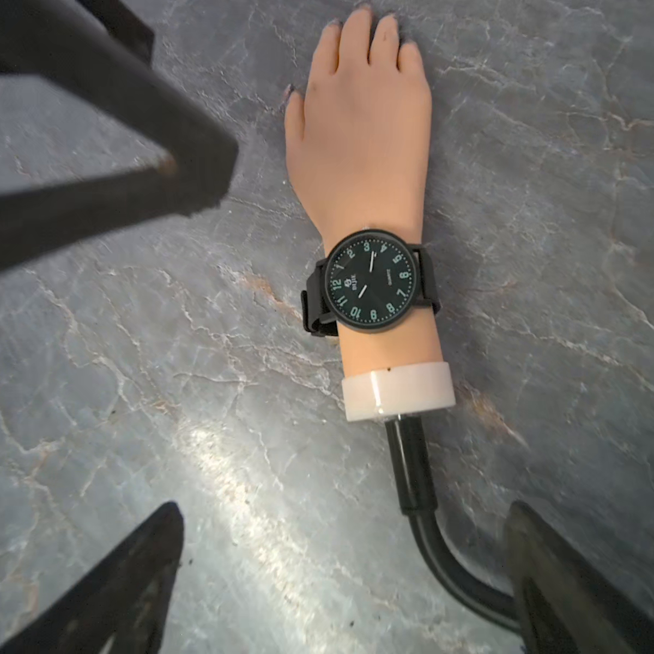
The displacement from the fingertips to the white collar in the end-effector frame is 0.9 in to the right, 0.1 in up and 2.1 in forward.
